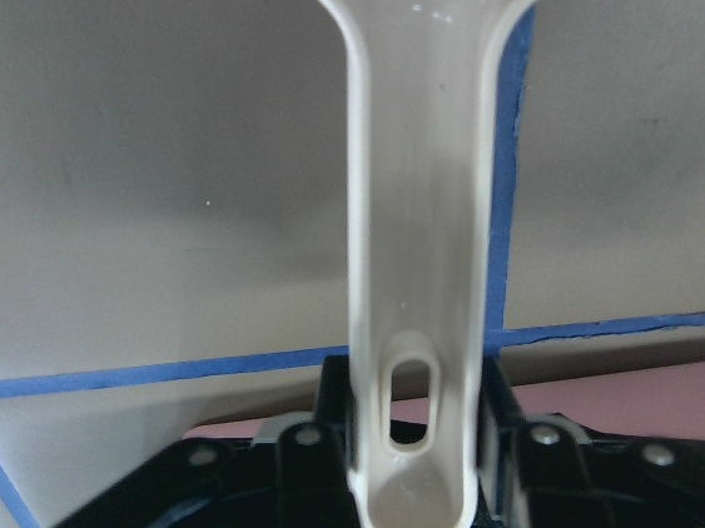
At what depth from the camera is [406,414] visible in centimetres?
23.1

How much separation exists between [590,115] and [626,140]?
0.057 ft

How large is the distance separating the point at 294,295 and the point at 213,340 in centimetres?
3.7

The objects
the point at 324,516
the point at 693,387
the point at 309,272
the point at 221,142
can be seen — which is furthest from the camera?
the point at 693,387

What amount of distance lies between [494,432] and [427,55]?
9.7 centimetres

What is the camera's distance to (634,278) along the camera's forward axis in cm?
22.5

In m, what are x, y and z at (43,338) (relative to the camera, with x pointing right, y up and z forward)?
(-0.116, -0.028, 0.220)

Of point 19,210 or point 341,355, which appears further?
point 19,210

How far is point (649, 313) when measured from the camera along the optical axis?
0.234m

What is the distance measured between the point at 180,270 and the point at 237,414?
0.071 meters

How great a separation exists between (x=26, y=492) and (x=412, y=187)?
0.727 feet

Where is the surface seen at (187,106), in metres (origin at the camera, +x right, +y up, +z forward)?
(-0.052, 0.050, 0.184)

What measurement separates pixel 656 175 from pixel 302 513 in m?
0.181

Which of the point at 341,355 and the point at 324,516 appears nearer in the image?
the point at 324,516

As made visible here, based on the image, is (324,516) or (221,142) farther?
(221,142)

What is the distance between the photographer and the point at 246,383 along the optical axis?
0.780ft

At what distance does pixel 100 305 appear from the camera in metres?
0.215

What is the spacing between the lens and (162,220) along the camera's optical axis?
0.661 feet

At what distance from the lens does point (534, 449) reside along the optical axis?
102 mm

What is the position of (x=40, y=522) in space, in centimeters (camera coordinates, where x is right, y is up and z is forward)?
(-14.1, -11.7, 26.5)

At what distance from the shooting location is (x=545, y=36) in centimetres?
18.0

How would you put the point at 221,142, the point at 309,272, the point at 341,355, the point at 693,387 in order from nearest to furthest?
the point at 341,355, the point at 221,142, the point at 309,272, the point at 693,387

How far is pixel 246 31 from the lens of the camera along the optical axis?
0.574ft
